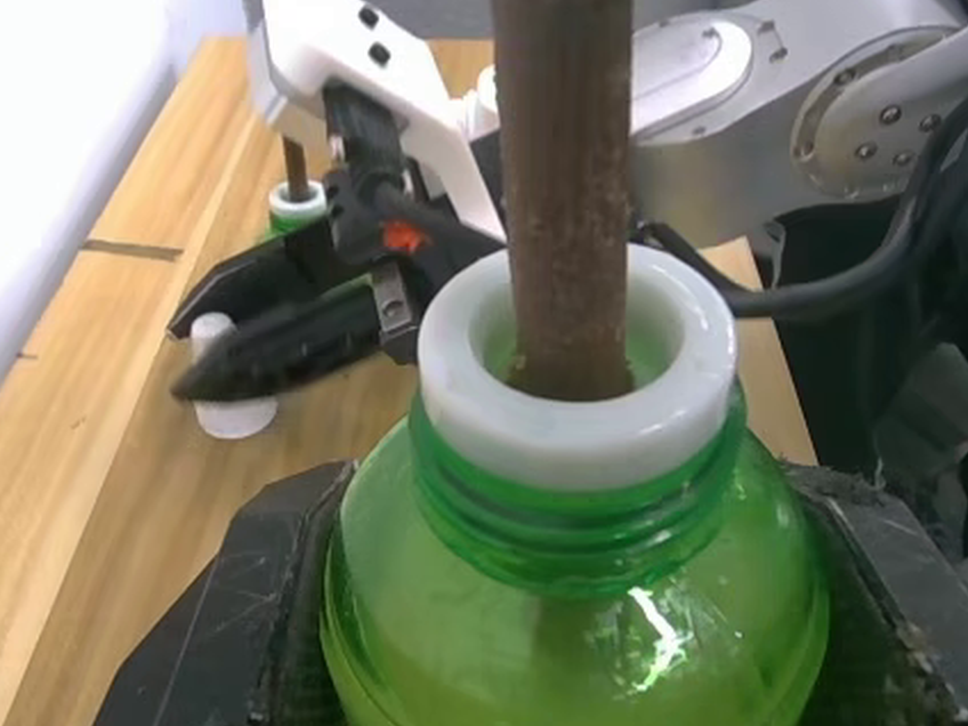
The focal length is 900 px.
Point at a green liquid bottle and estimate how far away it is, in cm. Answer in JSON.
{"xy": [578, 610], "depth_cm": 6.4}
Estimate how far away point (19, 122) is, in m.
0.367
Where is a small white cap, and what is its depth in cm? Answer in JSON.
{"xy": [222, 418], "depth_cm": 30.4}
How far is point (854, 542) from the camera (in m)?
0.072
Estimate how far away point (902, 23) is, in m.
0.217
